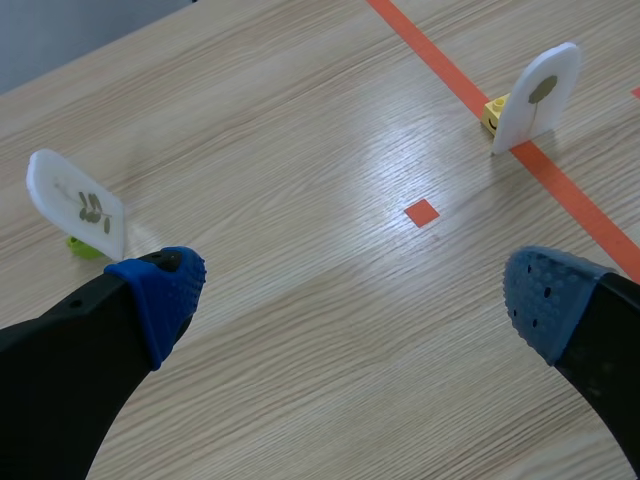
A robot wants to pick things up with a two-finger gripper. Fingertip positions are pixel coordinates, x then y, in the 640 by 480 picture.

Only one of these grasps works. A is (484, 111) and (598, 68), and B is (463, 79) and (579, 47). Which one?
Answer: A

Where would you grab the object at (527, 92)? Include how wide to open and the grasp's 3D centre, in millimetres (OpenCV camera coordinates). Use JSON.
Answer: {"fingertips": [[485, 116], [592, 60]], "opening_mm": 88, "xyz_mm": [153, -113, 277]}

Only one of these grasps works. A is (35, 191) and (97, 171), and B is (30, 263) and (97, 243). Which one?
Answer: A

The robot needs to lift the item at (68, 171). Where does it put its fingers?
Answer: [[57, 237], [71, 156]]

